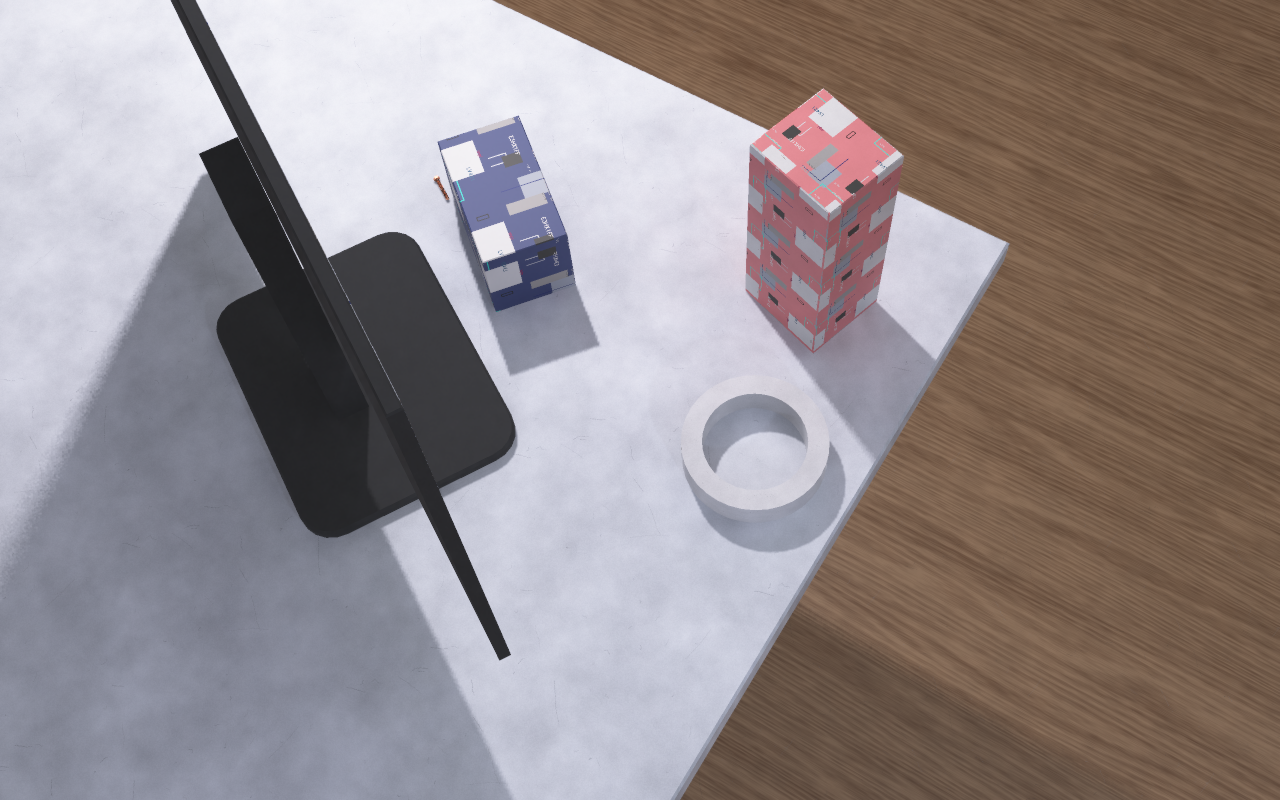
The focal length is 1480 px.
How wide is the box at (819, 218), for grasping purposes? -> About 9.9 cm
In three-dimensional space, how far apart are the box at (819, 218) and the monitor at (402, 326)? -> About 34.9 cm
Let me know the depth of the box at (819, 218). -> About 96.4 cm
